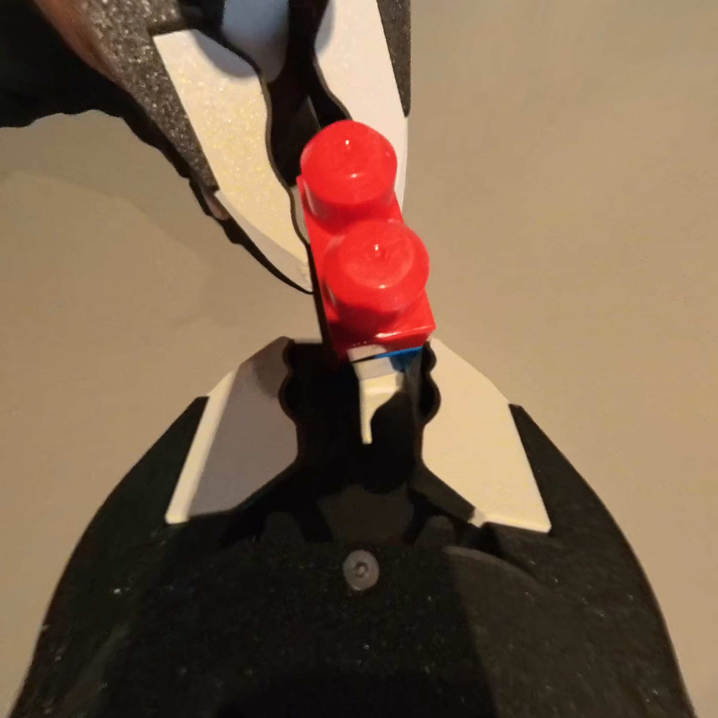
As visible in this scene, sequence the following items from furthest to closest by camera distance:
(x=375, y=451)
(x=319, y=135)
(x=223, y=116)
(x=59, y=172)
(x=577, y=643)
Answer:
(x=59, y=172) → (x=375, y=451) → (x=223, y=116) → (x=319, y=135) → (x=577, y=643)

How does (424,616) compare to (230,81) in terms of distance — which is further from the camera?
(230,81)

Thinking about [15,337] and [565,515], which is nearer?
[565,515]

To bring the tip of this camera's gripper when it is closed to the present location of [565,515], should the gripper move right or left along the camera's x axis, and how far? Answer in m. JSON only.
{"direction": "right", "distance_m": 0.042}

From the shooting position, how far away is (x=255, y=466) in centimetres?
6.9

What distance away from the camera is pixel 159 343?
14.6 centimetres

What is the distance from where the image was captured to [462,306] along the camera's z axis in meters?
0.154

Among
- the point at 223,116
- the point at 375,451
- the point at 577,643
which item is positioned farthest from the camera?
the point at 375,451

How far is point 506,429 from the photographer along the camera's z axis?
3.13 inches

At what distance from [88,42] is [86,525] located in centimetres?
18.4

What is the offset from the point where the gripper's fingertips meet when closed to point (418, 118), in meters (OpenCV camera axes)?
(0.036, -0.132, 0.036)

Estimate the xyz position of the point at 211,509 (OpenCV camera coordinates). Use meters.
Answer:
(-0.030, 0.030, 0.061)

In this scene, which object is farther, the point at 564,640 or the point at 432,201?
the point at 432,201

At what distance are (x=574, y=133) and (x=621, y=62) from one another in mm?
68

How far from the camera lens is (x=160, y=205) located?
0.163m

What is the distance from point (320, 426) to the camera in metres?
0.139

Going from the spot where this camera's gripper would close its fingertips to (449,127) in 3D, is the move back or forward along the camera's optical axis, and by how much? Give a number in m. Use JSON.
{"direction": "forward", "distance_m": 0.035}

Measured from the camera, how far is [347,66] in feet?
0.352

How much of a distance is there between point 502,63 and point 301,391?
0.777ft

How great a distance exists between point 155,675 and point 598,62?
32.6 centimetres

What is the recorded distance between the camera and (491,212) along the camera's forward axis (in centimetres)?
16.6

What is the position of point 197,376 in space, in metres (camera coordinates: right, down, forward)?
(-0.077, 0.008, 0.143)

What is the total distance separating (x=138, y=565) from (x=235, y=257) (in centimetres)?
14.0

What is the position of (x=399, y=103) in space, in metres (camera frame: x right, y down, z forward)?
(0.016, -0.100, 0.118)

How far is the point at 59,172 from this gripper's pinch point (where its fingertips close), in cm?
19.0

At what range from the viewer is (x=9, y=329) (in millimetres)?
146

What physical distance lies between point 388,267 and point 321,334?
82 mm
